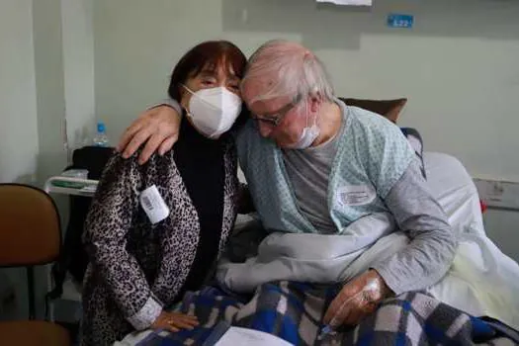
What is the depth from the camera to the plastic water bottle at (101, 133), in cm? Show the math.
Opposite edges: (100, 121), (100, 146)
Real size parallel to the image plane ≈ 12.3 cm
Size in the image = 146 - 121 = 25 px
Focal length ≈ 550 px
Distance from the camera = focal length · real size / size in the image = 550 · 12.3 / 25 = 270.6 cm
